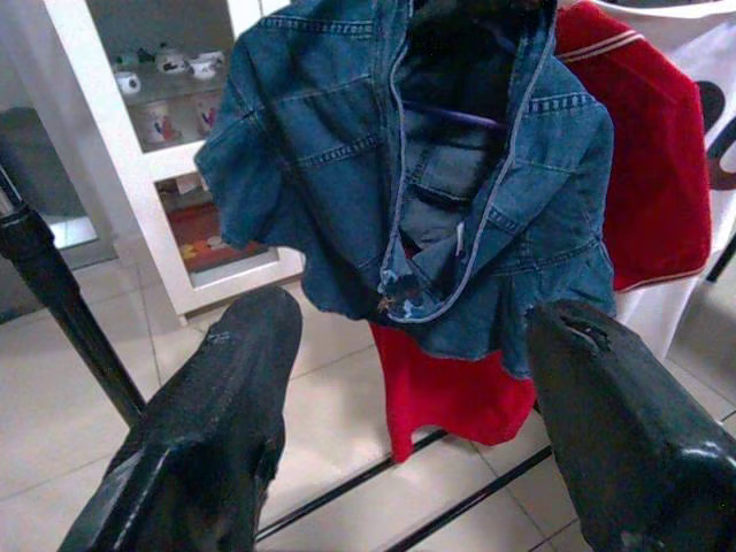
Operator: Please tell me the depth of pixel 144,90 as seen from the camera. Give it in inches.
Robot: Approximately 36.9 inches.
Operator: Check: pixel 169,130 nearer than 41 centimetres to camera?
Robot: no
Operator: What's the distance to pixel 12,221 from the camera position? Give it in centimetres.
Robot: Maybe 30.3 centimetres.
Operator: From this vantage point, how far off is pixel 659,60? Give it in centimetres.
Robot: The depth is 38.0 centimetres.
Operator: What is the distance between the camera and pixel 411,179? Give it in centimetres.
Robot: Estimated at 46.4 centimetres.
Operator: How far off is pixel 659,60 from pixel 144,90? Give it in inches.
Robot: Somewhere around 35.9 inches.
